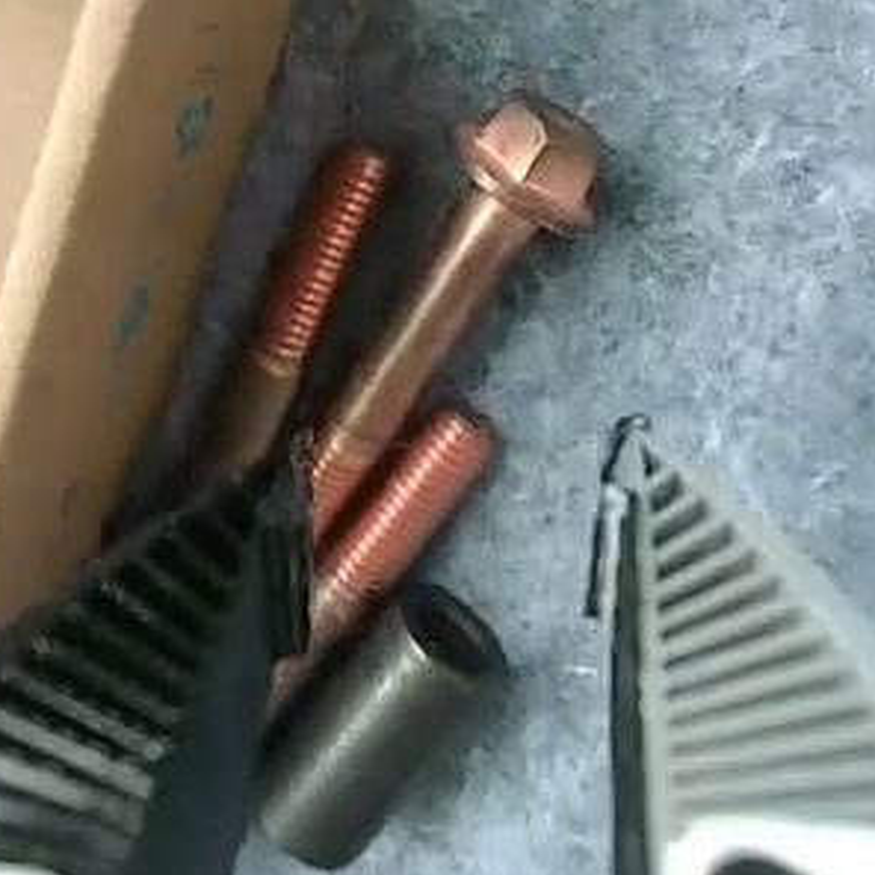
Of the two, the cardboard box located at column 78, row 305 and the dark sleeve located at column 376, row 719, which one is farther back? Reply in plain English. Of the cardboard box located at column 78, row 305 and the dark sleeve located at column 376, row 719, the one with the larger depth is the dark sleeve.
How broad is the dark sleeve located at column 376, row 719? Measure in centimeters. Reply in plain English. The span of the dark sleeve located at column 376, row 719 from edge to edge is 1.7 cm.
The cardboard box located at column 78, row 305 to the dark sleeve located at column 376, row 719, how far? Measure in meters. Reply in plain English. Taking depth into account, the cardboard box located at column 78, row 305 and the dark sleeve located at column 376, row 719 are 0.067 m apart.
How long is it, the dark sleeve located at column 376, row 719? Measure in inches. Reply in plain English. The longest visible dimension of the dark sleeve located at column 376, row 719 is 1.5 in.
